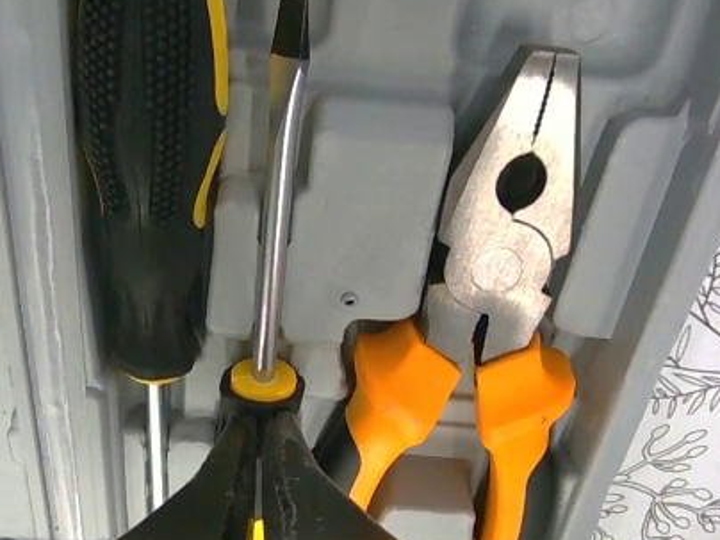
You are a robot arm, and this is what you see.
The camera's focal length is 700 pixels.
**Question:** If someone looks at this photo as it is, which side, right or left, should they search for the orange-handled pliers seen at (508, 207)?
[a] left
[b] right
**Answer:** b

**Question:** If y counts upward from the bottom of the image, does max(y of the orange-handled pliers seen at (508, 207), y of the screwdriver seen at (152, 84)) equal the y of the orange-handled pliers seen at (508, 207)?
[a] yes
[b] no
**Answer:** b

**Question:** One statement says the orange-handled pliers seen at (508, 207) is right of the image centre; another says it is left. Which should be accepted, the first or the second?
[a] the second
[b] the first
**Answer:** b

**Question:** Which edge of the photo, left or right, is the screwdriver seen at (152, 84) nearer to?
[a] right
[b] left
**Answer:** b

